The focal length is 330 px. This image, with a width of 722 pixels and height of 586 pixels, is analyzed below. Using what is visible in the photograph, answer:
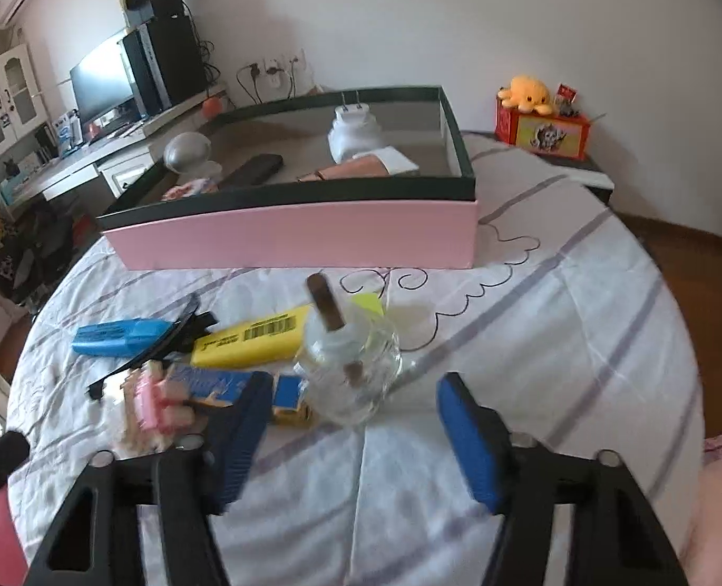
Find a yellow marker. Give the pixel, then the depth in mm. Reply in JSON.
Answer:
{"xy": [251, 341], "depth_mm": 154}

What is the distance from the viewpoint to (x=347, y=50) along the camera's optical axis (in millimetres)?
970

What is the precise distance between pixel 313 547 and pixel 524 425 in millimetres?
98

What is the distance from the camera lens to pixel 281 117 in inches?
13.66

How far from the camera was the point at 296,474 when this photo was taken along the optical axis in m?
0.117

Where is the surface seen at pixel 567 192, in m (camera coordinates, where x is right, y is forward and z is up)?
(0.178, 0.230, 0.087)

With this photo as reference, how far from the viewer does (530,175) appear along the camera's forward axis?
25.2 cm

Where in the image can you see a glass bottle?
[352, 373]

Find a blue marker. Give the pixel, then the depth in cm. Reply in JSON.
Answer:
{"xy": [120, 335], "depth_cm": 16.4}

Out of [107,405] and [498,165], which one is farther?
[498,165]

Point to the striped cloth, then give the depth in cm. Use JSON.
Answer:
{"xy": [544, 335], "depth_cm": 14.4}

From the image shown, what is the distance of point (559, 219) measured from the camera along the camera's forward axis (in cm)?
20.5

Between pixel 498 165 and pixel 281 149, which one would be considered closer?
pixel 498 165

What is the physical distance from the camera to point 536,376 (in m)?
0.130

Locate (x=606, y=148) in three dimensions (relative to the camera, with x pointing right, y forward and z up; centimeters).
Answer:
(108.4, 102.2, 63.7)

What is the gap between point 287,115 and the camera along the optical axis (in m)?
0.345

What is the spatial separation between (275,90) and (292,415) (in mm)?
1349

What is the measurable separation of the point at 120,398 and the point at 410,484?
5.25 inches

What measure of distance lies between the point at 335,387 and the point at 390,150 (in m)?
0.206

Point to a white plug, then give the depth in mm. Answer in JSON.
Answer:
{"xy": [354, 133], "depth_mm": 253}

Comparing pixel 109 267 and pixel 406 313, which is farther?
pixel 109 267

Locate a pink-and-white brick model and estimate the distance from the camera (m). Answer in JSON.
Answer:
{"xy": [154, 401], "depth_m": 0.116}

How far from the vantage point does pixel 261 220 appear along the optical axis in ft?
0.596
